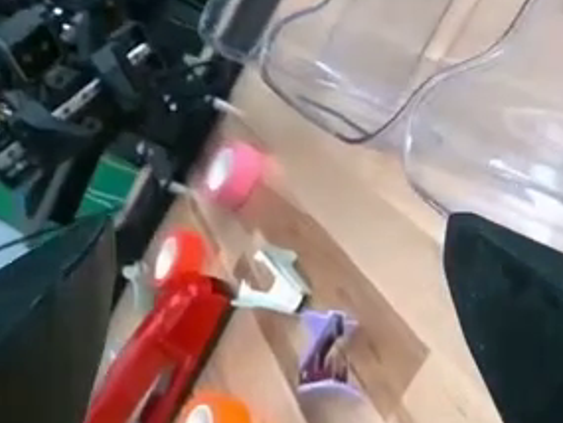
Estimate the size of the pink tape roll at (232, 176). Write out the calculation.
Real size ≈ 5.9 cm
Edges: (214, 201), (250, 147)
Size in pixels = √((250 - 214)² + (201 - 147)²) = 65 px
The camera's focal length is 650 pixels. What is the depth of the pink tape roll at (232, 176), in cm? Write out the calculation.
Depth = focal length · real size / size in pixels = 650 · 5.9 / 65 = 59.0 cm
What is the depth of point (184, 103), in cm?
72.9
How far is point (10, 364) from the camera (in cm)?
6.7
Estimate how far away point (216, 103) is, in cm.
71.6
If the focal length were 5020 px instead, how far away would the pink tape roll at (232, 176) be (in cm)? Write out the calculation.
Depth = focal length · real size / size in pixels = 5020 · 5.9 / 65 = 455.7 cm
